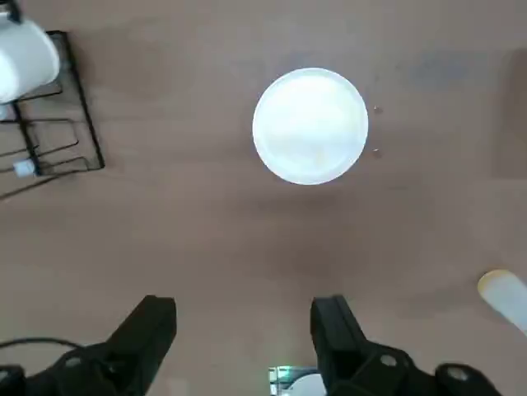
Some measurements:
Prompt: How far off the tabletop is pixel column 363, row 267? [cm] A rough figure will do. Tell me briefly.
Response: Its height is 0 cm.

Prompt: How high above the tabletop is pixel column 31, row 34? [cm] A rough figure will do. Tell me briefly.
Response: It's 11 cm up.

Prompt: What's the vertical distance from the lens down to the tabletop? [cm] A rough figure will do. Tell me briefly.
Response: The camera is at 54 cm.

